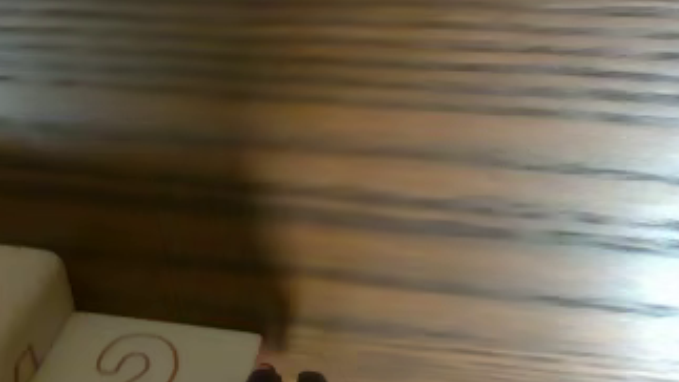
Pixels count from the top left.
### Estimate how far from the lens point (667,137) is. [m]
0.078 m

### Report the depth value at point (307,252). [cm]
9.4 cm

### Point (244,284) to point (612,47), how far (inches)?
2.3 in

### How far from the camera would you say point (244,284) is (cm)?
9.9 cm

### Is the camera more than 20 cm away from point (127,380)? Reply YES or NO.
NO

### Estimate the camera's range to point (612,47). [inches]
2.9 in

